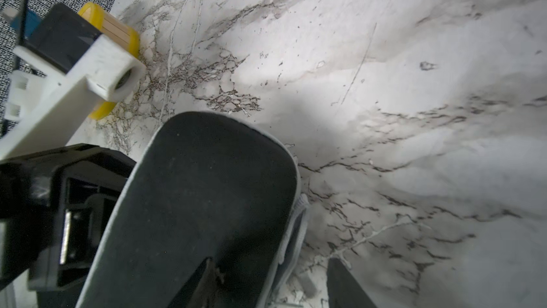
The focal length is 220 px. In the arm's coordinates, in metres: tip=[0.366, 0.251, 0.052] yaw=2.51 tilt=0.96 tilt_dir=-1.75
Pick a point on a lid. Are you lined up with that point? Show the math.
Lid: pixel (205, 195)
Where the gripper would land if lowered straight down: (274, 272)
Offset right in the picture ≈ -0.020 m
Offset up in the picture ≈ 0.029 m
Picture right, in the arm's axes = (cos(yaw), sin(yaw)) = (cos(2.51), sin(2.51)) = (-0.807, 0.590)
Picture up, in the arm's axes = (-sin(yaw), cos(yaw)) = (-0.590, -0.807)
Move = offset right · picture right + offset up · picture up = -0.020 · (-0.807, 0.590) + 0.029 · (-0.590, -0.807) = (-0.001, -0.035) m
New position = tip + move = (0.366, 0.251) + (-0.001, -0.035) = (0.365, 0.216) m
Distance to move = √((-0.001)² + (-0.035)²) = 0.035 m
Lined up (within 0.02 m)? 0.035 ≥ 0.02, so no
